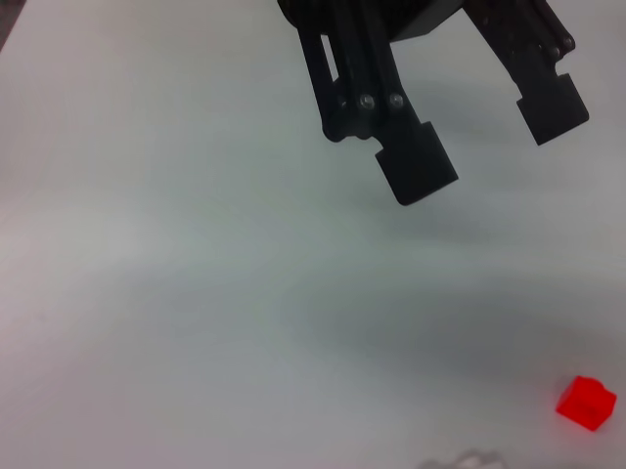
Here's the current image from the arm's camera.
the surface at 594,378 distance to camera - 23.2 centimetres.
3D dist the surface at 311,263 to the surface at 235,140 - 8.8 centimetres.
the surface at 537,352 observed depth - 23.8 centimetres.
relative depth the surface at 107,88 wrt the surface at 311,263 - 6.8 centimetres.
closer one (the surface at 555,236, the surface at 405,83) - The surface at 555,236.
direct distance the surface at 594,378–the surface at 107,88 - 27.7 centimetres.
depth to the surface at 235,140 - 30.7 centimetres.
